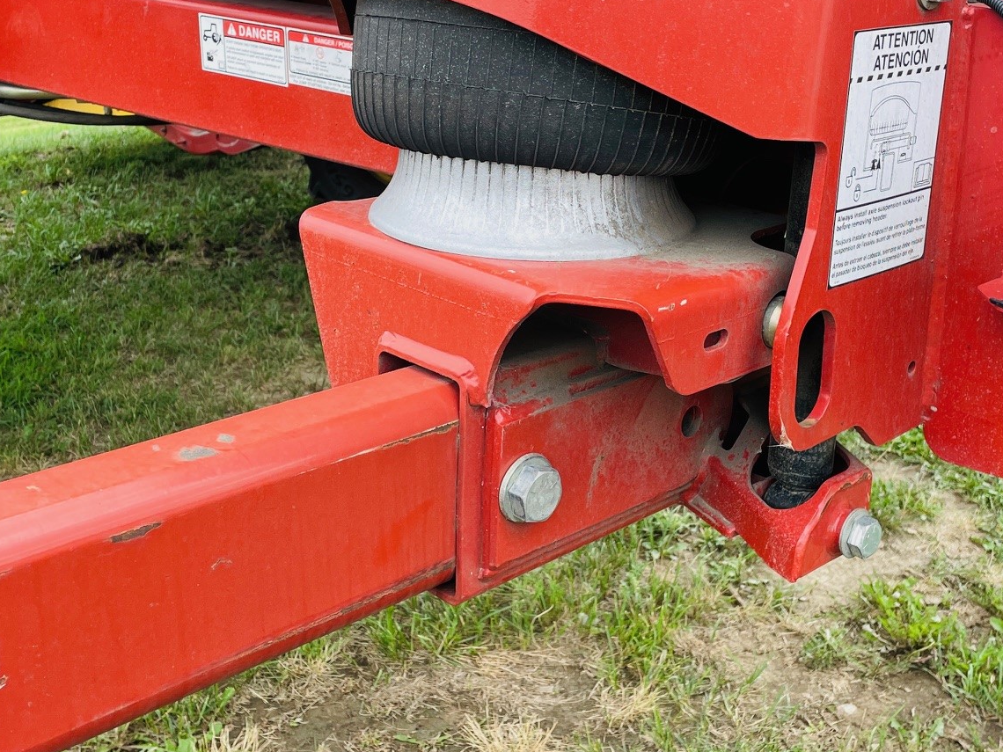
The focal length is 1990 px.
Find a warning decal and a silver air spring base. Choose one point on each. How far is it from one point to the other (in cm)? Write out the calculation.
Warning decal: at (889, 149), depth ≈ 132.9 cm
Silver air spring base: at (527, 210), depth ≈ 130.6 cm
Offset across the image ≈ 24.5 cm
Depth offset = 132.9 - 130.6 = 2.3 cm
Straight-line distance = sqrt(offset across the image^2 + depth offset^2) = sqrt(24.5^2 + 2.3^2) = 24.6 cm
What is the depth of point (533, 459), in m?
1.283
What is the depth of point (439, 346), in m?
1.272
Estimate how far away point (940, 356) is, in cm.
144.3
